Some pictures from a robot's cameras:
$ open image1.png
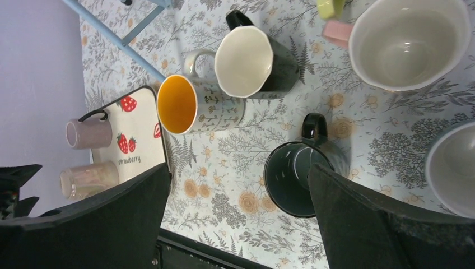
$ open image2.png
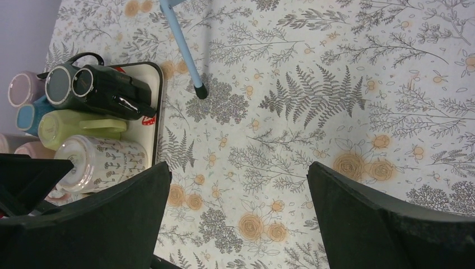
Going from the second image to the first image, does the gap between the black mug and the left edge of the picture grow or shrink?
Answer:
grow
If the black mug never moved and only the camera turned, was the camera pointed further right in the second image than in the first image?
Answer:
yes
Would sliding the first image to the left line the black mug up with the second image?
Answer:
yes
